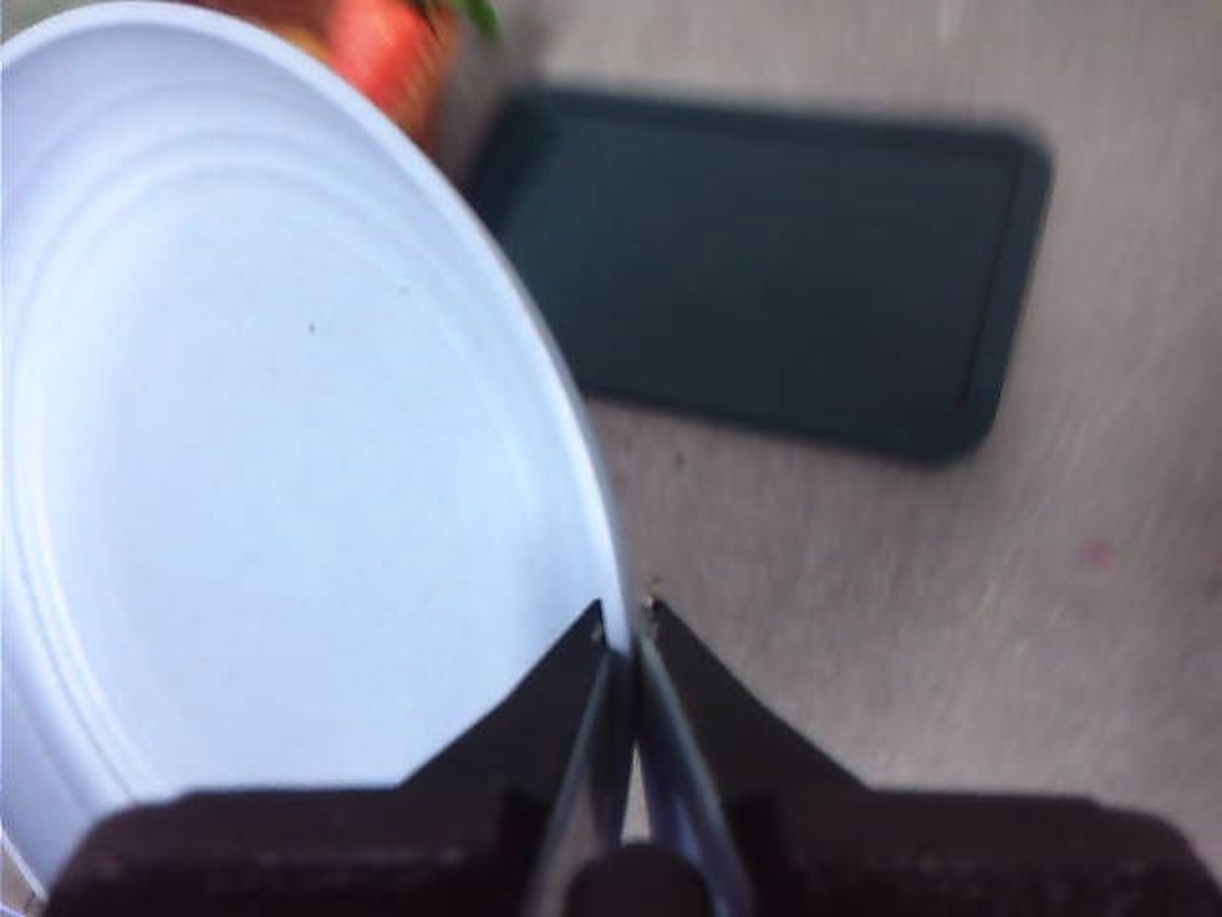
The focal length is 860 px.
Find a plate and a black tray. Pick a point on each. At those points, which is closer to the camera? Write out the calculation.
Plate: pixel (308, 507), depth ≈ 17.5 cm
Black tray: pixel (778, 272), depth ≈ 38.5 cm
Compare the depths: 17.5 < 38.5
Closer to the camera: plate
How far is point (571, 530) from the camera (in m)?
0.145
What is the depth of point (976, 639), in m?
0.317
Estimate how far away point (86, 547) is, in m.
0.200
